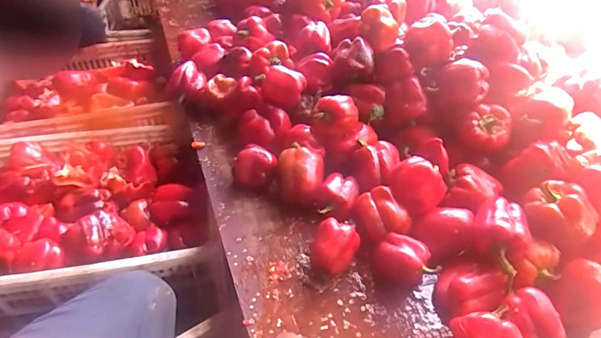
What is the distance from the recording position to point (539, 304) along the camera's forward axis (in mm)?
517

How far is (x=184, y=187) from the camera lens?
0.789 meters

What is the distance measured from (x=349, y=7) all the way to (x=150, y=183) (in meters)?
0.631

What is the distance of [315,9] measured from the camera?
96.2 centimetres

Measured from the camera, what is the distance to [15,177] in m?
0.799

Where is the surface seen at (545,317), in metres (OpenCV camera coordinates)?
(0.311, 0.189, 0.508)

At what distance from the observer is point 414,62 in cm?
74.1

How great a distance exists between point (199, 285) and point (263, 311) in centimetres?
29.1

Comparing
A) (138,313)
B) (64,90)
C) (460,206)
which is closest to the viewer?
(138,313)

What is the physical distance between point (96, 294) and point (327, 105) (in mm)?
458

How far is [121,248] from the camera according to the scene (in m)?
0.697

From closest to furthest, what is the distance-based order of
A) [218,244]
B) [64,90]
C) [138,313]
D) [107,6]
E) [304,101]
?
1. [138,313]
2. [218,244]
3. [304,101]
4. [64,90]
5. [107,6]

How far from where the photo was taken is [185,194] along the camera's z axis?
784 millimetres

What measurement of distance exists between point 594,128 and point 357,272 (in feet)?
1.463

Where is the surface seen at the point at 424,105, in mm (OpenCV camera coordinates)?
(223, -115, 721)

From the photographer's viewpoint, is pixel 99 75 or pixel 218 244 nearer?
pixel 218 244

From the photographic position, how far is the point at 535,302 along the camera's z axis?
0.516m

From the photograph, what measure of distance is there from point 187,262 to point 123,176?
0.826 feet

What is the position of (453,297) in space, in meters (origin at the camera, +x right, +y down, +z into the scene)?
(0.209, 0.176, 0.546)

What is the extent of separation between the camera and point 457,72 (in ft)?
2.277

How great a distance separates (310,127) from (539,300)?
431 mm

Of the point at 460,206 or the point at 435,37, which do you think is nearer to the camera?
the point at 460,206

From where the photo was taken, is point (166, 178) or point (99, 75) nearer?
point (166, 178)
